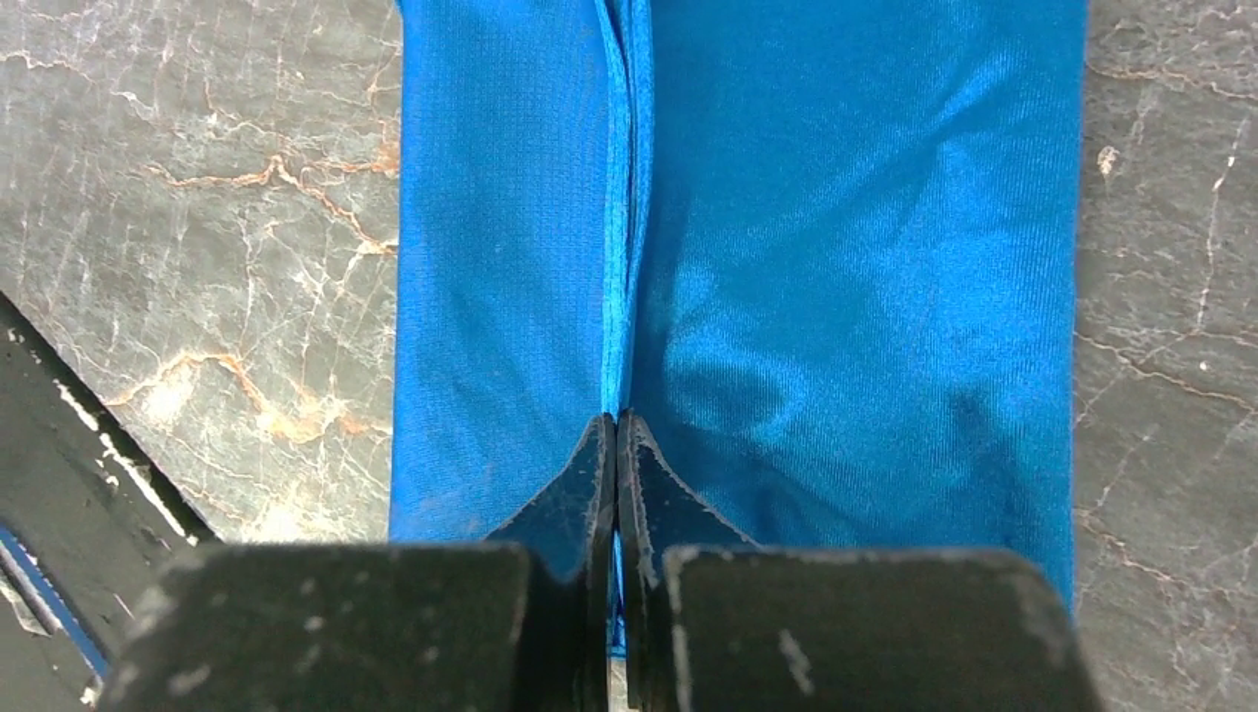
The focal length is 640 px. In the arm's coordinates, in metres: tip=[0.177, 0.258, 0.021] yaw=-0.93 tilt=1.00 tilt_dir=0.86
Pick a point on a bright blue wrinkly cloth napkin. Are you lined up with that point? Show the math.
Bright blue wrinkly cloth napkin: pixel (741, 236)
Spot straight below the gripper: (634, 428)
Offset right in the picture ≈ 0.028 m
Offset up in the picture ≈ 0.045 m
Picture right, in the arm's axes = (cos(yaw), sin(yaw)) = (cos(-0.93), sin(-0.93)) = (0.598, -0.802)
Picture up, in the arm's axes = (-sin(yaw), cos(yaw)) = (0.802, 0.598)
Move = offset right · picture right + offset up · picture up = 0.028 · (0.598, -0.802) + 0.045 · (0.802, 0.598) = (0.053, 0.004) m
Target = tip + move = (0.177, 0.258) + (0.053, 0.004) = (0.230, 0.262) m
Distance to move = √(0.053² + 0.004²) = 0.053 m
Lined up (within 0.02 m)? 0.053 ≥ 0.02, so no
